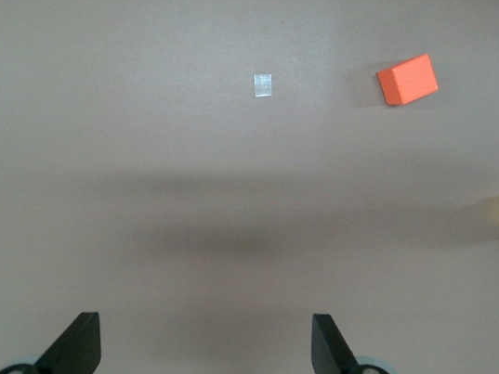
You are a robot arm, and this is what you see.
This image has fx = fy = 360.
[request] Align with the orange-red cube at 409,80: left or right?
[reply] Right, no doubt.
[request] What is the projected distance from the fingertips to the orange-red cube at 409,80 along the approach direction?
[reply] Around 32 cm to go.
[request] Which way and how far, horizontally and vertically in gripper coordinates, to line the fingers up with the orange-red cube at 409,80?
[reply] It's 24 cm to the right and 17 cm up in the gripper's frame.
